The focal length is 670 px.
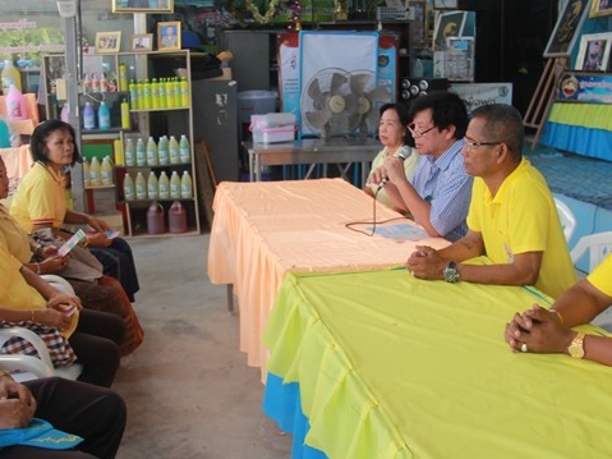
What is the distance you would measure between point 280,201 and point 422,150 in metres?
0.73

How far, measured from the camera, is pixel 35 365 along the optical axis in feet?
6.60

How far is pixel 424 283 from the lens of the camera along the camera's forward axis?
1.96 meters

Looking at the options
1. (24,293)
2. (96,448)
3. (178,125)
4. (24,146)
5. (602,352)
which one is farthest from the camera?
(178,125)

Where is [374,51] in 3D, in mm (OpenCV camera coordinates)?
(633, -1635, 6187)

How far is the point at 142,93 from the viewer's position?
5290 mm

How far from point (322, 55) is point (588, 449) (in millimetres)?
5273

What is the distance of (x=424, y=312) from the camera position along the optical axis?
173 centimetres

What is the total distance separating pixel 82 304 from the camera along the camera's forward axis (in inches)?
111

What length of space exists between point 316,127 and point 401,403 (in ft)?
15.0

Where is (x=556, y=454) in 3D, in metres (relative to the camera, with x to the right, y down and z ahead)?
(0.40, 0.36, 1.12)

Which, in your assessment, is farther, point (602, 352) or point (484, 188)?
point (484, 188)

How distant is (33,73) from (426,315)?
4.75 meters

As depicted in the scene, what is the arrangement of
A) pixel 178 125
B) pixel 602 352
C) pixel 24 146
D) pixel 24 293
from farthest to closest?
1. pixel 178 125
2. pixel 24 146
3. pixel 24 293
4. pixel 602 352

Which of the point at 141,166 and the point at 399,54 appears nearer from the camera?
the point at 141,166

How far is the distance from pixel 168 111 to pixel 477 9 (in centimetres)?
378

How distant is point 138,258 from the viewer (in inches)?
193

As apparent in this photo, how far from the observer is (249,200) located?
328 cm

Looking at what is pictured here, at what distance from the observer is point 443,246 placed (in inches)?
96.5

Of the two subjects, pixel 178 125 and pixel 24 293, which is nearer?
pixel 24 293

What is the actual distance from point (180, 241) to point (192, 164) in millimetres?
650

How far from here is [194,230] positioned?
5.62 meters

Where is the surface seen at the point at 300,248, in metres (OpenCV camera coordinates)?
(-0.02, 0.07, 2.37)
